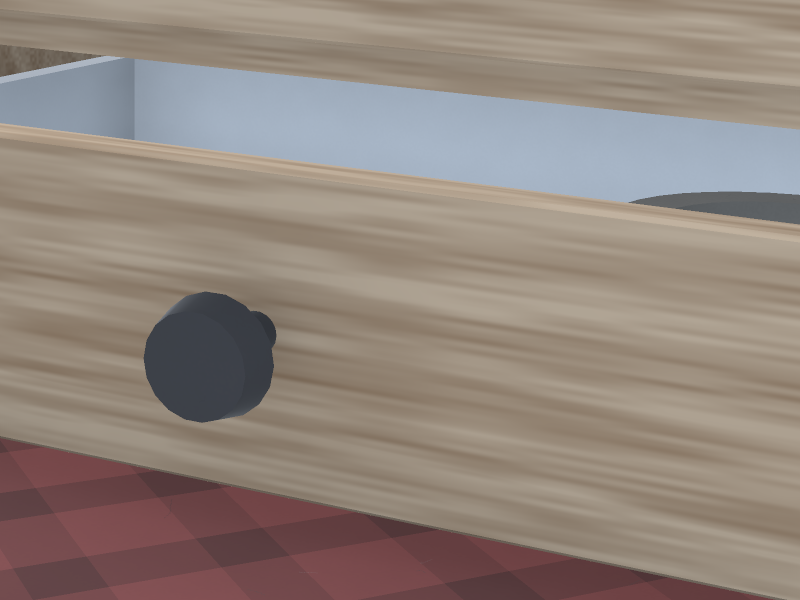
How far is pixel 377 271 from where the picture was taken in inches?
13.90

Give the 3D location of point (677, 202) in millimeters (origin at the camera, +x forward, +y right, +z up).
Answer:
(461, 77, 27)

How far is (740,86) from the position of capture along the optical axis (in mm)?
425

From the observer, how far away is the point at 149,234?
37.3 centimetres

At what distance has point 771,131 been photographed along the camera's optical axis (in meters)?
0.525

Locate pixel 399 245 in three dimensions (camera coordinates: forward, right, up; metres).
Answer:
(0.350, 0.000, 0.011)

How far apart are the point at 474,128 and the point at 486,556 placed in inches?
8.60

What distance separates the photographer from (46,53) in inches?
22.95

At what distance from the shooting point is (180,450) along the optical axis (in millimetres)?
384

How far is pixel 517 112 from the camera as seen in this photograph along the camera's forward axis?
55.6 centimetres

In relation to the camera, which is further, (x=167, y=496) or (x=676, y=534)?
(x=167, y=496)

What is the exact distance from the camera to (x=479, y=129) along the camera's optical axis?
563 mm

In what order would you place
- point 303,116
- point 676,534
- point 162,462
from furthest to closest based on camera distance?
point 303,116, point 162,462, point 676,534

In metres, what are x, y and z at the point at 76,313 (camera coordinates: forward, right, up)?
(0.386, -0.075, -0.003)

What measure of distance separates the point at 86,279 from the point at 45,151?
0.101ft

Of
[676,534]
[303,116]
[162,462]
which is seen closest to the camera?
[676,534]

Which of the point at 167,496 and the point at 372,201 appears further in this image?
the point at 167,496

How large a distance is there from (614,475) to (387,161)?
0.836 feet

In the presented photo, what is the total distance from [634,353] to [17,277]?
149 mm

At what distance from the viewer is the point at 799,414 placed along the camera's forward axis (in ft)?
1.066

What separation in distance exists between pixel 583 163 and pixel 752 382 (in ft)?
0.764

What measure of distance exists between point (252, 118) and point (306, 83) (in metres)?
0.026

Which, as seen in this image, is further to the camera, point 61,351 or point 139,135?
point 139,135
